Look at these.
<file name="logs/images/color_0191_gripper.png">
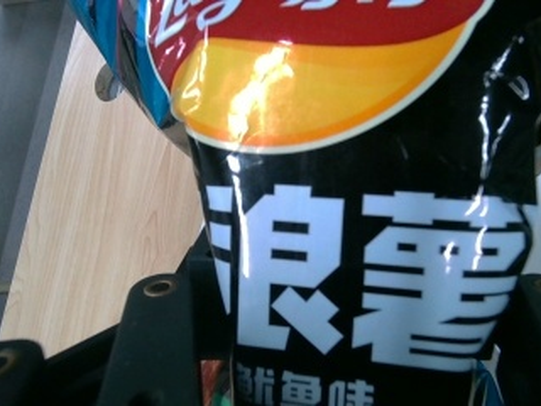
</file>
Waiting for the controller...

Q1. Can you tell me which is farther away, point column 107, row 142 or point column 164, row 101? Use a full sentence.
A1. Measured from the camera, the farther of point column 107, row 142 and point column 164, row 101 is point column 107, row 142.

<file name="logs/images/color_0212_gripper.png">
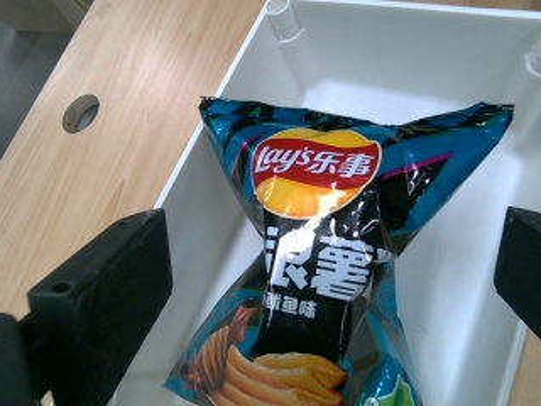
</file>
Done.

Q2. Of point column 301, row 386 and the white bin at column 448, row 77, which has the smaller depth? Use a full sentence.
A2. Comparing point column 301, row 386 with the white bin at column 448, row 77, the nearer to the camera is point column 301, row 386.

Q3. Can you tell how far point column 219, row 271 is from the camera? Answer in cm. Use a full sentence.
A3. The estimated depth of point column 219, row 271 from the camera is 27.4 cm.

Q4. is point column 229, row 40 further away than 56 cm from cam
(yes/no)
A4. No.

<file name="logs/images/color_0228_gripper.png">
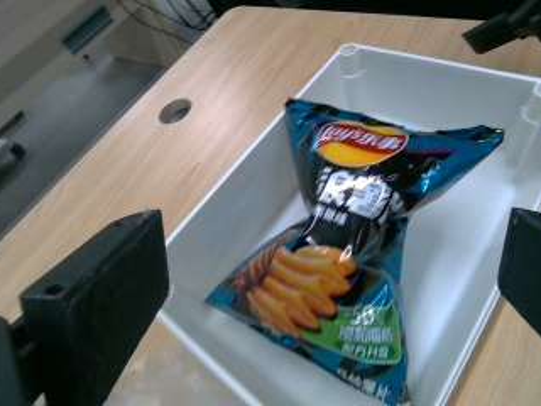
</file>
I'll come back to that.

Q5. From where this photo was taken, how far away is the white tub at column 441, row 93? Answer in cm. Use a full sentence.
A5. The estimated depth of the white tub at column 441, row 93 from the camera is 31.6 cm.

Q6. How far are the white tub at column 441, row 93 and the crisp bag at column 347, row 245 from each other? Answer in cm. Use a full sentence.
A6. The crisp bag at column 347, row 245 lies at a distance from the white tub at column 441, row 93 of about 19.8 cm.

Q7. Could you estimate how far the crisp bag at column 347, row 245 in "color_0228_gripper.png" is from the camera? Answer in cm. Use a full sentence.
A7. The distance from the camera to the crisp bag at column 347, row 245 in "color_0228_gripper.png" is 20.5 cm.

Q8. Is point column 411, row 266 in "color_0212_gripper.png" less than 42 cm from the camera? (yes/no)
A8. Yes.

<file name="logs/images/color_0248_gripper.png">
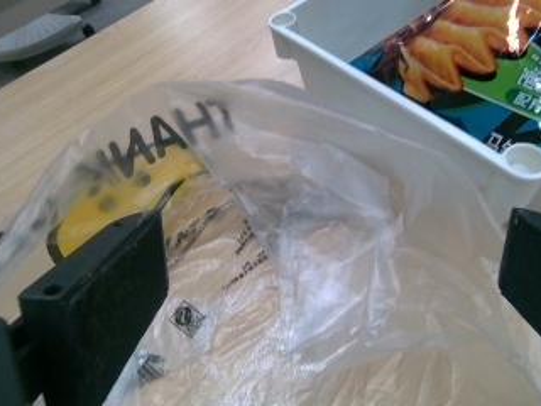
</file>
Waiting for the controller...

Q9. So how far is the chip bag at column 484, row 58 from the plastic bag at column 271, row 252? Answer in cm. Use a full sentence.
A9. Between the chip bag at column 484, row 58 and the plastic bag at column 271, row 252, the distance is 15.8 cm.

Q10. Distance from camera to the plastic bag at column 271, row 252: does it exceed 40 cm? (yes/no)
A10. No.

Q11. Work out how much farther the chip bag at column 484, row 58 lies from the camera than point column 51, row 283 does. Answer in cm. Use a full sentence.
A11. How much farther the chip bag at column 484, row 58 is than point column 51, row 283 from the camera: 12.3 cm.

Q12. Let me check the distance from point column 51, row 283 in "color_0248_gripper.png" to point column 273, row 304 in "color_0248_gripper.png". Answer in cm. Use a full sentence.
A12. The direct distance between point column 51, row 283 in "color_0248_gripper.png" and point column 273, row 304 in "color_0248_gripper.png" works out to 16.2 cm.

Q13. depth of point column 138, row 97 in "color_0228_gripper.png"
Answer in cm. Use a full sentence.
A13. Seen from the camera, point column 138, row 97 in "color_0228_gripper.png" lies at a depth of 172.1 cm.

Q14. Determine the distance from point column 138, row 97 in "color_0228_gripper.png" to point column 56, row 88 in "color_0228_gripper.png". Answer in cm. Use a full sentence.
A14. The distance from point column 138, row 97 in "color_0228_gripper.png" to point column 56, row 88 in "color_0228_gripper.png" is 62.4 cm.

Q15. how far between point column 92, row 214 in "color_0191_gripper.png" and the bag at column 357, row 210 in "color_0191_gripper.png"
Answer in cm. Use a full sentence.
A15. distance from point column 92, row 214 in "color_0191_gripper.png" to the bag at column 357, row 210 in "color_0191_gripper.png" is roughly 39.2 cm

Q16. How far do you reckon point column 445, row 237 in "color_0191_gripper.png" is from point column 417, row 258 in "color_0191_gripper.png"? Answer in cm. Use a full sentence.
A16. A string stretched from point column 445, row 237 in "color_0191_gripper.png" to point column 417, row 258 in "color_0191_gripper.png" would measure 0.6 cm.

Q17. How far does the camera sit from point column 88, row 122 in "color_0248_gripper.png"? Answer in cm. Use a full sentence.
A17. Seen from the camera, point column 88, row 122 in "color_0248_gripper.png" lies at a depth of 35.9 cm.

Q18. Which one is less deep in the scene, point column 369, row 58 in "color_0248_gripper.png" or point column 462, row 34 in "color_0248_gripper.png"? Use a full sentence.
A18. In the depth comparison of point column 369, row 58 in "color_0248_gripper.png" and point column 462, row 34 in "color_0248_gripper.png", the closer one is point column 462, row 34 in "color_0248_gripper.png".

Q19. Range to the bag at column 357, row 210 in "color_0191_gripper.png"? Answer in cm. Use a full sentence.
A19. The distance from the camera to the bag at column 357, row 210 in "color_0191_gripper.png" is 6.1 cm.

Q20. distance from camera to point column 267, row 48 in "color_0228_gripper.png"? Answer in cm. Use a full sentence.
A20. The range from the camera to point column 267, row 48 in "color_0228_gripper.png" is 53.4 cm.

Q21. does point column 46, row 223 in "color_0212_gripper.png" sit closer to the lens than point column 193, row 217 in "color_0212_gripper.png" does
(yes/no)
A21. No.

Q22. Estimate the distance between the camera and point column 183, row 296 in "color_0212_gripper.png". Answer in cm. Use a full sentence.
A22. The scene depth at point column 183, row 296 in "color_0212_gripper.png" is 25.4 cm.

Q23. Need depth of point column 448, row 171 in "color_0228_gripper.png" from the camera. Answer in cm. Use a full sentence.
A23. The z-distance from the camera to point column 448, row 171 in "color_0228_gripper.png" is 22.7 cm.

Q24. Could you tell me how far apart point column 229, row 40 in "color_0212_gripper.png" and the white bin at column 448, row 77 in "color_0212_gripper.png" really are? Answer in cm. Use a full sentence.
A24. A string stretched from point column 229, row 40 in "color_0212_gripper.png" to the white bin at column 448, row 77 in "color_0212_gripper.png" would measure 22.4 cm.

